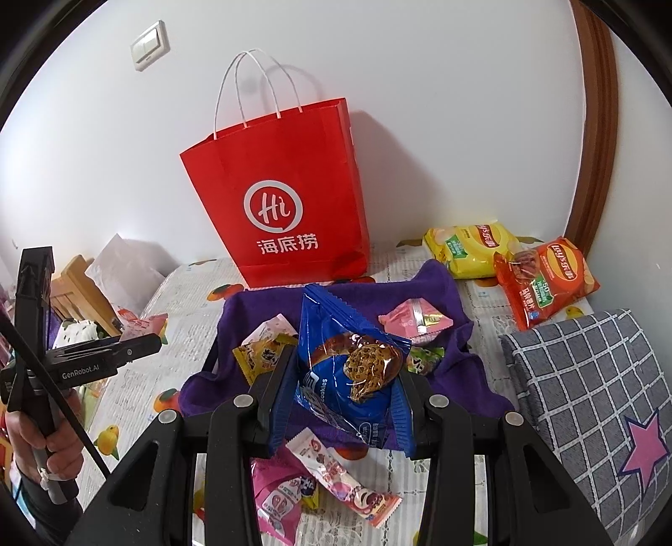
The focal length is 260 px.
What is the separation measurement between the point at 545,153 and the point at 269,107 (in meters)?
0.501

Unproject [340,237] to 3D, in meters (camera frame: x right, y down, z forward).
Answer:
(-0.002, -0.071, 0.368)

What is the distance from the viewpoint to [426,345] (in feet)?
0.927

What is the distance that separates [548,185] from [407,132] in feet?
1.022

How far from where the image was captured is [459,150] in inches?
14.27

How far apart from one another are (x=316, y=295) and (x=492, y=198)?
1.498ft

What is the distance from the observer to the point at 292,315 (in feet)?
1.246

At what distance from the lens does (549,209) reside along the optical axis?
1.311ft

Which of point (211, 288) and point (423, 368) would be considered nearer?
point (423, 368)

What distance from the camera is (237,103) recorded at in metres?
0.326

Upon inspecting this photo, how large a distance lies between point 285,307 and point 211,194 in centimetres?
20.4

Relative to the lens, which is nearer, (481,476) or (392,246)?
(481,476)

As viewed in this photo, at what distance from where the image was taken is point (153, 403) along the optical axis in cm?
29.6

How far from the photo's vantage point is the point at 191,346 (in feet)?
1.234

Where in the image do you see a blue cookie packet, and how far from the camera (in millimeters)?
(345, 370), 98 millimeters

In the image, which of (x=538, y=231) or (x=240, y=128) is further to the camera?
(x=538, y=231)

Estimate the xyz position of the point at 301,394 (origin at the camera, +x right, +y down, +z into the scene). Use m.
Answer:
(-0.018, 0.049, 0.110)

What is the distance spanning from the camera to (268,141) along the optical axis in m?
0.268

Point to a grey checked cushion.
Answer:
[588, 378]
